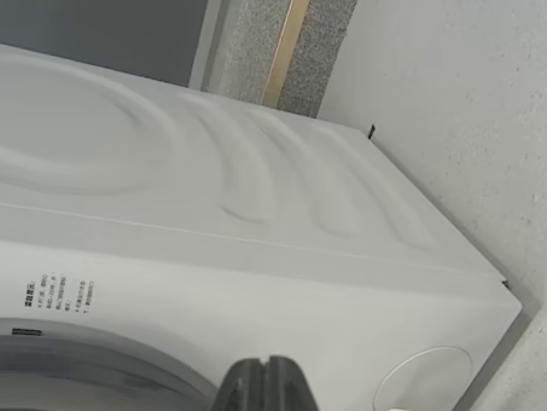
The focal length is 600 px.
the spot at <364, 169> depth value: 77 cm.
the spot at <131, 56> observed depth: 130 cm.
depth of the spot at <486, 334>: 60 cm.
